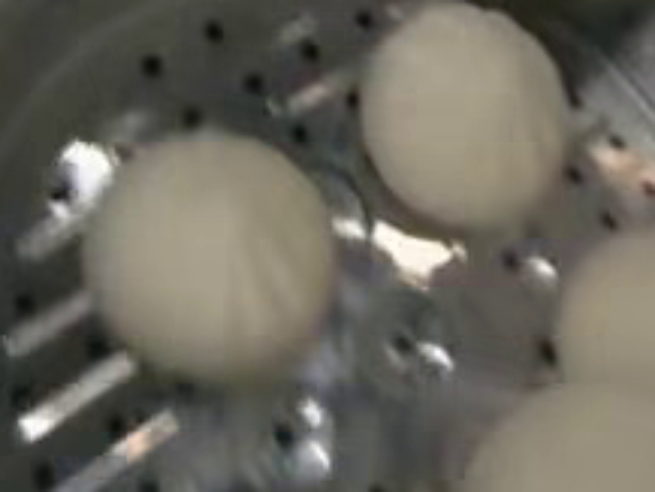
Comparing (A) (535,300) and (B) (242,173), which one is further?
(A) (535,300)

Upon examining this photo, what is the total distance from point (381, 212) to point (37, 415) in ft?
0.41

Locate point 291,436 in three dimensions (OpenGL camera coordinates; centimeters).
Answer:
(-1.1, -6.1, -32.5)

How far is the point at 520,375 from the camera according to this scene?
0.34 meters

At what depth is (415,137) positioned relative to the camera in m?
0.33

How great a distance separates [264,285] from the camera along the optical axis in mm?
297

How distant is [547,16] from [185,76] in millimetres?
129

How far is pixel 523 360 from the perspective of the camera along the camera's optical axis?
33.8cm

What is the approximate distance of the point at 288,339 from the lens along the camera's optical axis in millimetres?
302

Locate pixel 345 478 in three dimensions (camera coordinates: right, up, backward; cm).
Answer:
(0.6, -7.4, -32.2)

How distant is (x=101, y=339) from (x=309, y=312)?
0.07 m

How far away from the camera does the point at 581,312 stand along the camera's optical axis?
1.072ft

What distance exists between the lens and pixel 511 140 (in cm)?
32.4

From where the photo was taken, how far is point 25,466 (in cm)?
31.4

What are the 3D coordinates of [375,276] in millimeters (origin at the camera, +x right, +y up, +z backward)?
(17, -10, -340)

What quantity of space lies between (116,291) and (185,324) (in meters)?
0.02

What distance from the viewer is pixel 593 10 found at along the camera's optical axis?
356 mm

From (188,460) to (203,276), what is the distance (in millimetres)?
63

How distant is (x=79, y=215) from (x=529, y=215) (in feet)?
0.48
